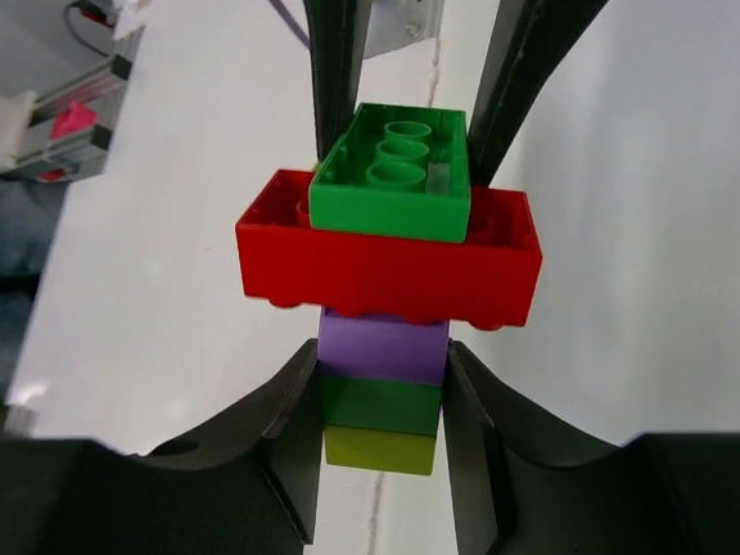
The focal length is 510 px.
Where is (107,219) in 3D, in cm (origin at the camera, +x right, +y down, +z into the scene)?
(-33.1, -7.4, 65.0)

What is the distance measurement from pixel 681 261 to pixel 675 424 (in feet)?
0.271

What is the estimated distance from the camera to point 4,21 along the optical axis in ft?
4.044

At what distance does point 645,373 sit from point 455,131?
18.6 centimetres

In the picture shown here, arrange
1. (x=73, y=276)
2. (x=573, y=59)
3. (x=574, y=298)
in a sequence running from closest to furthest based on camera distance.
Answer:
(x=574, y=298) < (x=573, y=59) < (x=73, y=276)

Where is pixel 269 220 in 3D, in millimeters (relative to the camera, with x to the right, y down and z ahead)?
(-23, -13, 115)

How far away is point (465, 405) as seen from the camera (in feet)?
0.320

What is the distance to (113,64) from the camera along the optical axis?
71.7 cm

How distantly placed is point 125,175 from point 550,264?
562 mm

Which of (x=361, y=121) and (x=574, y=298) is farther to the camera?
(x=574, y=298)

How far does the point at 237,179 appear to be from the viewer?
1.642ft

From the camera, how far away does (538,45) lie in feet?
0.320

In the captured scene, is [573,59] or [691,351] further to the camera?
[573,59]

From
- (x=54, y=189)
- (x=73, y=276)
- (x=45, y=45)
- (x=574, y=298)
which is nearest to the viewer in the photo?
(x=574, y=298)

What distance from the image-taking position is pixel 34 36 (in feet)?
4.177

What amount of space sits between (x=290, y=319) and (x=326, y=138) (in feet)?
0.963

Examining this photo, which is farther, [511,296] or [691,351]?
[691,351]

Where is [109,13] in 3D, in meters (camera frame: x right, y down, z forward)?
(-0.563, -0.572, 1.115)

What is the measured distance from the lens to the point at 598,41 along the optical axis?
0.314 meters

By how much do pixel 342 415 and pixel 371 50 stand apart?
375mm

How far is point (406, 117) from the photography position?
14.5 centimetres

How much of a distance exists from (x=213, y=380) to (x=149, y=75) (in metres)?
0.466

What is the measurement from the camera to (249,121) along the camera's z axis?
514mm
